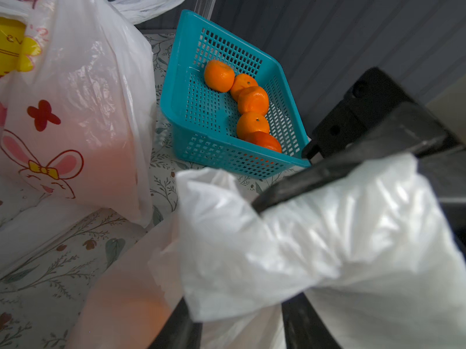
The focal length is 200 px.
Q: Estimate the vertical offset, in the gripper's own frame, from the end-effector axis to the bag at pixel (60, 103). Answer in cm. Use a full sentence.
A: In the gripper frame, the vertical correction needed to align with the bag at pixel (60, 103) is 6.3 cm up.
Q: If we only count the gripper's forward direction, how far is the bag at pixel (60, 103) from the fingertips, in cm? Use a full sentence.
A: In the gripper's forward direction, the gap from the tips to the bag at pixel (60, 103) measures 11.5 cm.
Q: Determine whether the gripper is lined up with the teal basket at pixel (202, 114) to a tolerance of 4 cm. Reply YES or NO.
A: NO
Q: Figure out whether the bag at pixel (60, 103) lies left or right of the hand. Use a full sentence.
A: Horizontally, the bag at pixel (60, 103) is offset from the gripper to the left.
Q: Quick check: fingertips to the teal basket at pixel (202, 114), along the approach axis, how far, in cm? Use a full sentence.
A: The remaining forward travel before the fingers are even with the teal basket at pixel (202, 114) is 37.4 cm.
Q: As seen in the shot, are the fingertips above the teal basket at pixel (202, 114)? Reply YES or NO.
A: NO.
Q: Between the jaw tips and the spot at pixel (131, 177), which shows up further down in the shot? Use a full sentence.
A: The jaw tips are further down in the shot.
